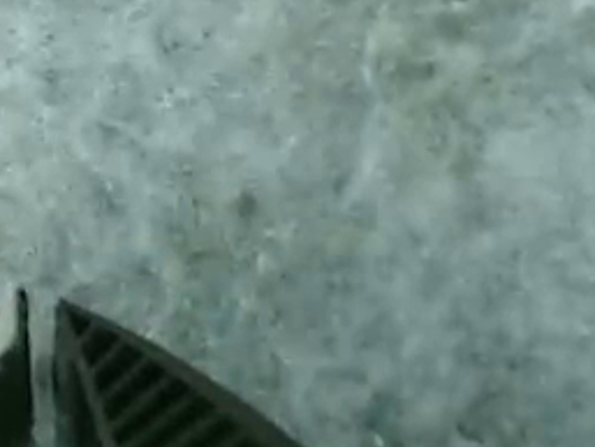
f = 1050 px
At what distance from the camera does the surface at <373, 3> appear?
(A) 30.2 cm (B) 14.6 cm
(B) 14.6 cm
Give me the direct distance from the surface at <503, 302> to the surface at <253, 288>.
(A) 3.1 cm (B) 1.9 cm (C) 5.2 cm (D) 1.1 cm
(A) 3.1 cm
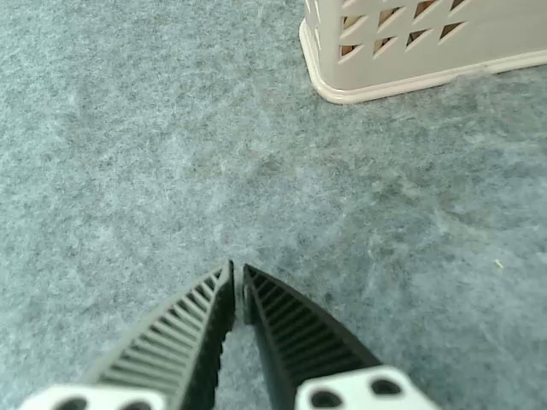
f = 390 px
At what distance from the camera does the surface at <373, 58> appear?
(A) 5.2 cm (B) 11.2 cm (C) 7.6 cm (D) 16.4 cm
(D) 16.4 cm
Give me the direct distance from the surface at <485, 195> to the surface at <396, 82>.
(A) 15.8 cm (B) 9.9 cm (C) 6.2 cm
(C) 6.2 cm
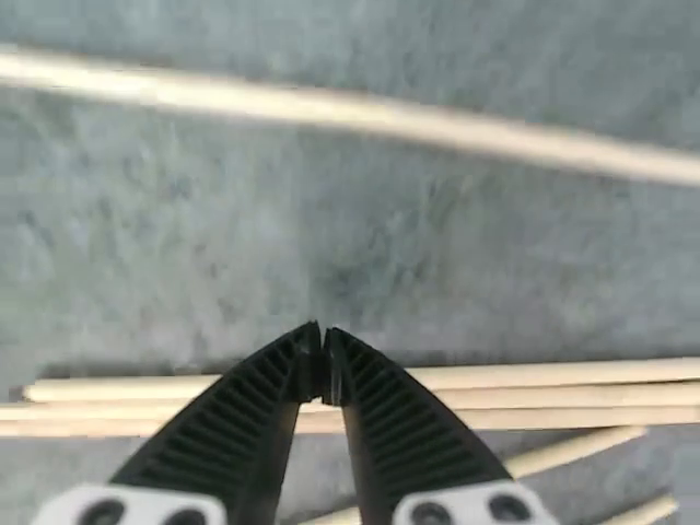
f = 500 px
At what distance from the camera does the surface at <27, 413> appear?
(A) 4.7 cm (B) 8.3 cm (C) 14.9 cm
(C) 14.9 cm
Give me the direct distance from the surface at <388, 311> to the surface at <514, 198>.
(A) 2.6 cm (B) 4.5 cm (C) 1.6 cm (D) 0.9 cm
(B) 4.5 cm
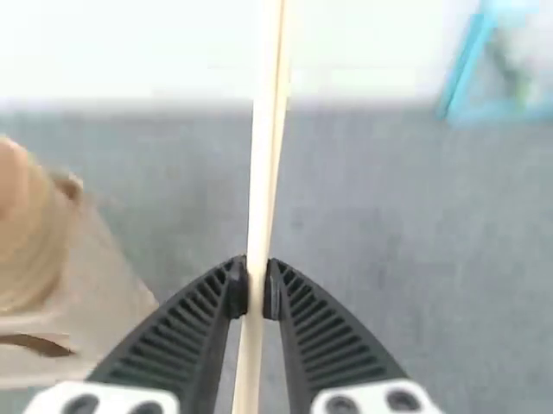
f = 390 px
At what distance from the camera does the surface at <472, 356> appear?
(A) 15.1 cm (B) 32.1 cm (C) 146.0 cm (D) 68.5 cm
(B) 32.1 cm
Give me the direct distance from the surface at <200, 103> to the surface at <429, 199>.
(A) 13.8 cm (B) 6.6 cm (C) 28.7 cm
(C) 28.7 cm
